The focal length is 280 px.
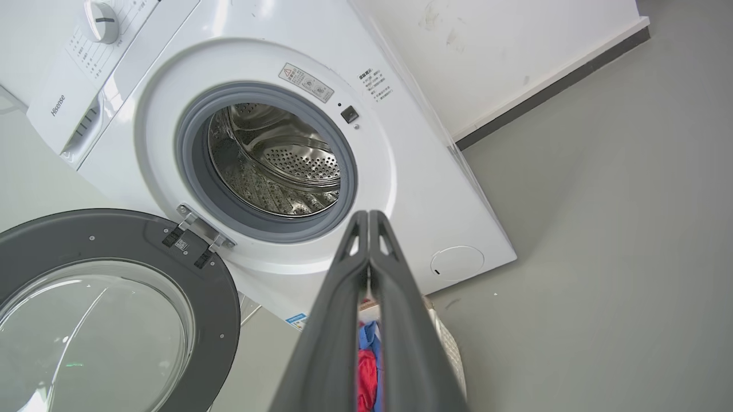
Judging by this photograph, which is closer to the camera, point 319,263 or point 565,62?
point 319,263

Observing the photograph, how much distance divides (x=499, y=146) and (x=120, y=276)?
106.7 centimetres

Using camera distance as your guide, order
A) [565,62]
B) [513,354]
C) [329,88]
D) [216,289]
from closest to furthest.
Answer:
[329,88] → [513,354] → [216,289] → [565,62]

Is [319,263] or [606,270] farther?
[319,263]

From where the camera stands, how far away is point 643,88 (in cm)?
72.4

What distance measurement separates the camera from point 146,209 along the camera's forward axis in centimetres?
58.4

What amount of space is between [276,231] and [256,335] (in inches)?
28.55

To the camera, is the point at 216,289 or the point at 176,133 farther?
the point at 216,289

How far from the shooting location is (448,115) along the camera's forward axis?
1026 millimetres

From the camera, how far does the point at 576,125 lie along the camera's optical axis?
802mm

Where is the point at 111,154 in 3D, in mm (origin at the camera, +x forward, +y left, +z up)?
(517, 471, 87)

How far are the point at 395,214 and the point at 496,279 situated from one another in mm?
297

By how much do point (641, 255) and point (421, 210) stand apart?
39.4 centimetres

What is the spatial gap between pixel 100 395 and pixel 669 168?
3.743 ft

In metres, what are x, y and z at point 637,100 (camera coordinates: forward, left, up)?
(0.711, -0.718, 0.262)

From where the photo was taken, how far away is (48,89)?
1.541ft

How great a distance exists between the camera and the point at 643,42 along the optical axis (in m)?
0.840

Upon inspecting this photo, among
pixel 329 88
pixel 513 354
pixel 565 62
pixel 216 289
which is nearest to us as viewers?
pixel 329 88

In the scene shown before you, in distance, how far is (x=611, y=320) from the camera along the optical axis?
17.59 inches

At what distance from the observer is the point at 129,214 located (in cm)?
52.2

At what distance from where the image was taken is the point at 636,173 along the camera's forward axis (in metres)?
0.589

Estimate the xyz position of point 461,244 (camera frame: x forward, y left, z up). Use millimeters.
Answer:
(586, -202, -89)

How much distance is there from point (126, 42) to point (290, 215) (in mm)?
427
